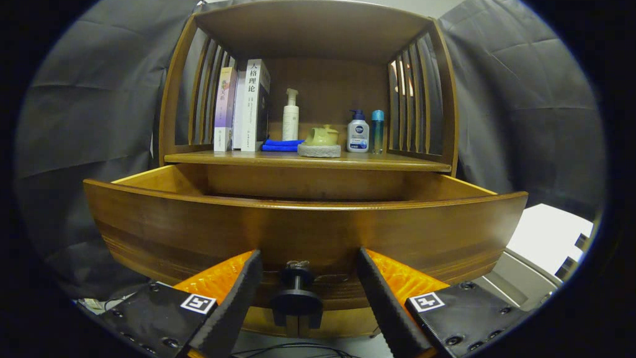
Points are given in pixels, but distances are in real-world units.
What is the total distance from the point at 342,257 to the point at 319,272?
24mm

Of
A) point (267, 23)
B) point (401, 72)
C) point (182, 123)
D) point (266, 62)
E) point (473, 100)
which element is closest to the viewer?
point (267, 23)

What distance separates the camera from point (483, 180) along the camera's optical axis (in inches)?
30.39

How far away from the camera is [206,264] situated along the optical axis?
14.4 cm

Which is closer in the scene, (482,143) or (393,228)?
(393,228)

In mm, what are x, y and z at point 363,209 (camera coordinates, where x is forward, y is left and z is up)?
(137, -31, -24)

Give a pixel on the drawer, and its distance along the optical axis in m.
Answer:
[307,229], 0.139 m

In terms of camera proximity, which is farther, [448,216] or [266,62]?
[266,62]

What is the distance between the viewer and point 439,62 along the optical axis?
294 mm

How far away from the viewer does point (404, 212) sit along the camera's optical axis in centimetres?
14.0

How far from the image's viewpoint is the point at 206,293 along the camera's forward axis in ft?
0.252

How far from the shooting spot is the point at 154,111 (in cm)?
67.8

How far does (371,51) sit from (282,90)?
33.6 centimetres

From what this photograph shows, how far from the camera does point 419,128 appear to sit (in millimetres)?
451

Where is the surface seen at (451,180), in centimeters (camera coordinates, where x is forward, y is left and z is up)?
(28.2, -21.9, -0.5)

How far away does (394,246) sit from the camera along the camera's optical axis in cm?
14.7

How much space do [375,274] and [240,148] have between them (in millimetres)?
476

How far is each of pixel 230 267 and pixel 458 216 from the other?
7.31 inches
